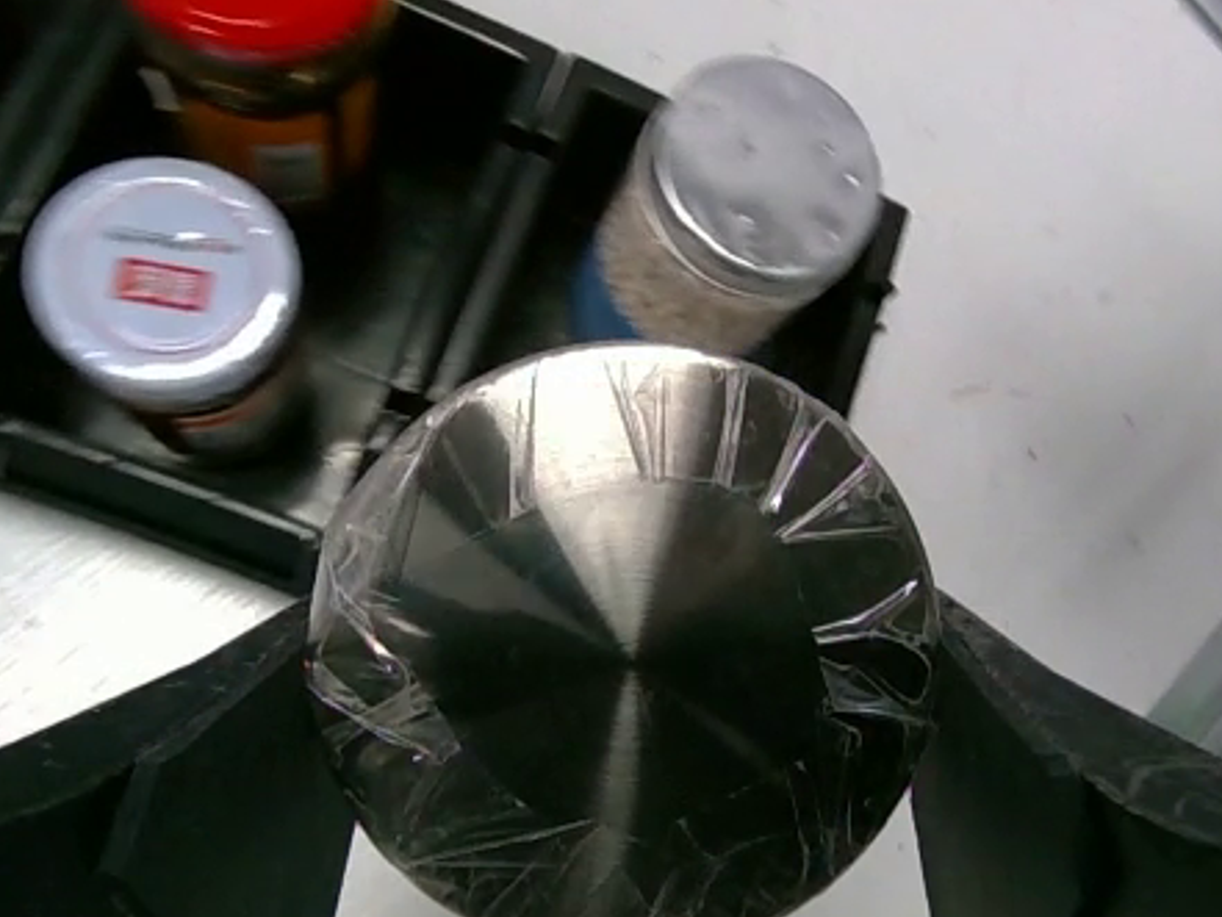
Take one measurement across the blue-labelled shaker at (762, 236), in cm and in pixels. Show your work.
True span ~ 5.8 cm
Endpoints: (624, 173), (844, 273)
Span in the image = sqrt((844 - 624)**2 + (273 - 173)**2) = 242 px
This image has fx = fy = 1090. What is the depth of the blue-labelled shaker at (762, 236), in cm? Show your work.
Depth = focal length * true span / span in the image = 1090 * 5.8 / 242 = 26.1 cm
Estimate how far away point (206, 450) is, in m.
0.32
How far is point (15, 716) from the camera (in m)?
0.32
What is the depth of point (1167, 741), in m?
0.09
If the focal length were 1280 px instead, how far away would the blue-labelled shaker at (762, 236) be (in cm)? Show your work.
Depth = focal length * true span / span in the image = 1280 * 5.8 / 242 = 30.7 cm
